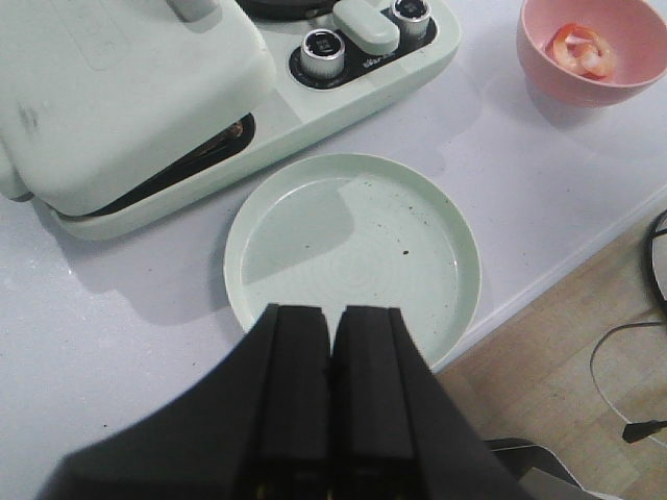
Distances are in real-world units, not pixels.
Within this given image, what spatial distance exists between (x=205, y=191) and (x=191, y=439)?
0.312m

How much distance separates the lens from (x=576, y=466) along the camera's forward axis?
3.521 feet

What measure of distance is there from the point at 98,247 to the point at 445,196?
0.865 feet

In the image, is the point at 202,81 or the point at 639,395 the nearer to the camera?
the point at 202,81

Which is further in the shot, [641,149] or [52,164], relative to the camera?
[641,149]

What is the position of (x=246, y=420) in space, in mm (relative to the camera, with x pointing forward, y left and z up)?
(74, 13, -28)

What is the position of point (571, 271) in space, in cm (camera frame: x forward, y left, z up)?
(40.5, -18.7, -3.5)

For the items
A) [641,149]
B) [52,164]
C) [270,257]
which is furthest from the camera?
[641,149]

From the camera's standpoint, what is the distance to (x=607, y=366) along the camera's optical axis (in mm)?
1181

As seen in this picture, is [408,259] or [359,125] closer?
[408,259]

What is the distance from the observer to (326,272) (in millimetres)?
378

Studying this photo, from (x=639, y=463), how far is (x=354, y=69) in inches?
43.99

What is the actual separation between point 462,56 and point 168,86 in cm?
31.2

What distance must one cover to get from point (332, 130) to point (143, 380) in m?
0.227

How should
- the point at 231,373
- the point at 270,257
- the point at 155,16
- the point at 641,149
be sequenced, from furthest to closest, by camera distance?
the point at 641,149
the point at 270,257
the point at 155,16
the point at 231,373

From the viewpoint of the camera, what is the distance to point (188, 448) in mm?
67

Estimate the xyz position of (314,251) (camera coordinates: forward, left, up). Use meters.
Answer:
(0.384, 0.015, -0.019)

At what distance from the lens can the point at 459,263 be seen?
0.386 m

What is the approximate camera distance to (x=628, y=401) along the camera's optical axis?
1.144 meters

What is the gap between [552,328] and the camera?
1.217 meters

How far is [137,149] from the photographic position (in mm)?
296

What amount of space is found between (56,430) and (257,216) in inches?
7.48

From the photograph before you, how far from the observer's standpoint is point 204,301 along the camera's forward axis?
14.43 inches
